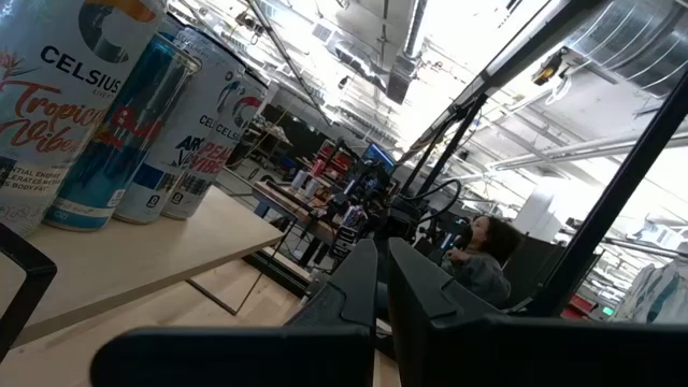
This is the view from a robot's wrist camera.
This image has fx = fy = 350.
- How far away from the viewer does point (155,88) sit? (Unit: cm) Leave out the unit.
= 21.5
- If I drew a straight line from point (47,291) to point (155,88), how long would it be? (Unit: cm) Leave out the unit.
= 12.6
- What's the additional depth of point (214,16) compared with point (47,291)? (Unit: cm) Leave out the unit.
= 488.5
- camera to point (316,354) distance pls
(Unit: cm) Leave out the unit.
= 3.6
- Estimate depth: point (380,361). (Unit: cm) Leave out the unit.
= 68.8
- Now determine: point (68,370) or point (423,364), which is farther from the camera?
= point (68,370)
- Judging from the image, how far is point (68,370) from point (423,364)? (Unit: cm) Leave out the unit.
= 36.6
